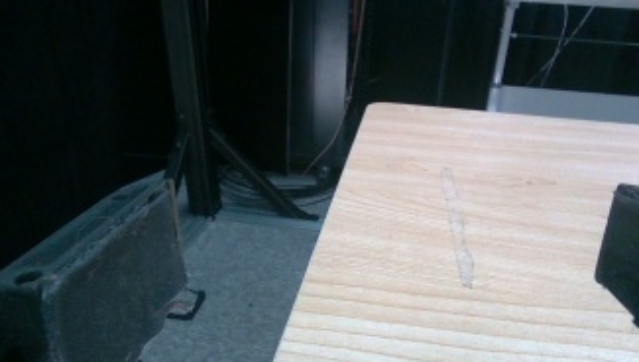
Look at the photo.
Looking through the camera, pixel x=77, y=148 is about 114.7 cm away.
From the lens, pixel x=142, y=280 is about 7.7 cm away.
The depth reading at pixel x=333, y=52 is 131.4 cm.
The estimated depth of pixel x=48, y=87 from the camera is 103.6 cm.
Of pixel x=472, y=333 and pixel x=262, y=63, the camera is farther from pixel x=262, y=63.
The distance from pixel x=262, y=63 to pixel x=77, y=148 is 55.9 cm.
